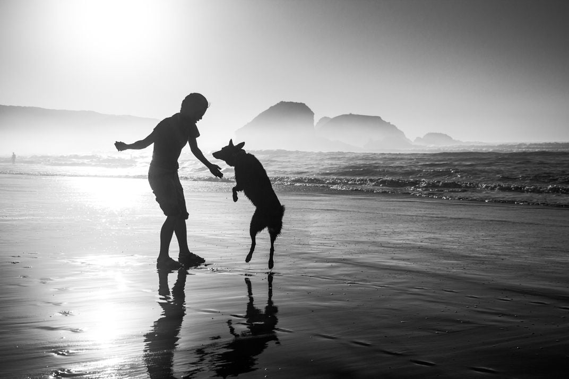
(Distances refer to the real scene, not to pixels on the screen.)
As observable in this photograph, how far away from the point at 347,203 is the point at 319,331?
10955mm

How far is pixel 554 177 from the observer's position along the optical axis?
19656 millimetres

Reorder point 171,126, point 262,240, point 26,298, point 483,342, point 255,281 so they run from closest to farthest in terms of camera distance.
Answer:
1. point 483,342
2. point 26,298
3. point 255,281
4. point 171,126
5. point 262,240

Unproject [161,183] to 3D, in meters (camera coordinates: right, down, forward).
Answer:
(-1.56, -0.08, 5.73)

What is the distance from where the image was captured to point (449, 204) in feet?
45.4

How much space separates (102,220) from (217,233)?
2.93 m

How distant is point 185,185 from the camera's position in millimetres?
22391

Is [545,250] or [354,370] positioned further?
[545,250]

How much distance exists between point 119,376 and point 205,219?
25.5ft

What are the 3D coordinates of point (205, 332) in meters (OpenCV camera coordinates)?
(-0.55, 1.00, 3.14)

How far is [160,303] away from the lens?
3.89 m

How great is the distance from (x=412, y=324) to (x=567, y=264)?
11.6 ft

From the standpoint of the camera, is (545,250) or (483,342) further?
(545,250)

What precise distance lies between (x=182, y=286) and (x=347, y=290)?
5.39 feet

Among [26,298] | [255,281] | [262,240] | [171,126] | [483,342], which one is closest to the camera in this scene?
[483,342]

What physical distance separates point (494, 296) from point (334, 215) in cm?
687

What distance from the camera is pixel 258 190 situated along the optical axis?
19.4 ft

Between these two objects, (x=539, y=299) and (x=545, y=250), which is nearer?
(x=539, y=299)

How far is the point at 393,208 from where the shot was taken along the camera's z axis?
12594 millimetres

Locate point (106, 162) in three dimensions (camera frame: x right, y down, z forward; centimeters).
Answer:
(-1902, -283, 4834)

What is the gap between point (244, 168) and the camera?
589 cm

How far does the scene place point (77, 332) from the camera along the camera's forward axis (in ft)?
9.99

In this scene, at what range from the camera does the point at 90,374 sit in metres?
2.38
